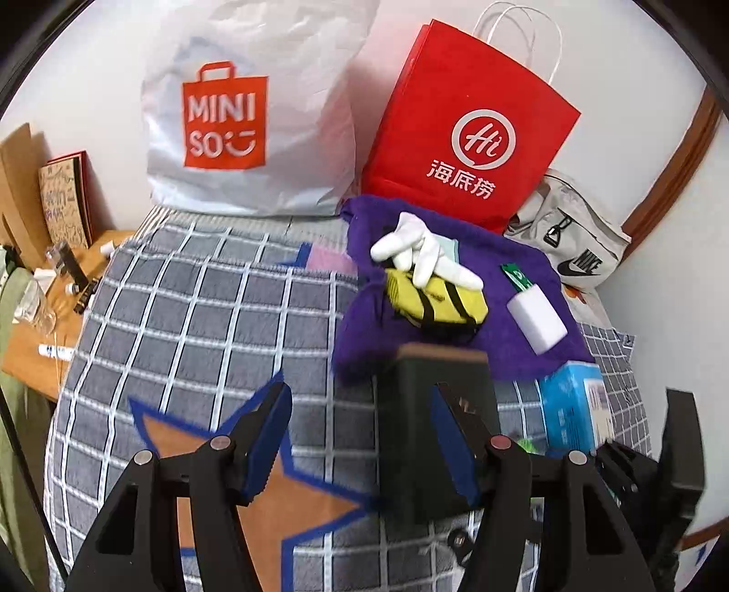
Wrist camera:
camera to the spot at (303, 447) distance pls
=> 18.3cm.
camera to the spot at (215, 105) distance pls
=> 15.5cm.
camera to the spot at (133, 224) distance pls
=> 43.3cm.
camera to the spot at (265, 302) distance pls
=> 24.0cm.
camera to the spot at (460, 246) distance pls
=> 37.0cm.
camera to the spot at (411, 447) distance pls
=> 15.2cm.
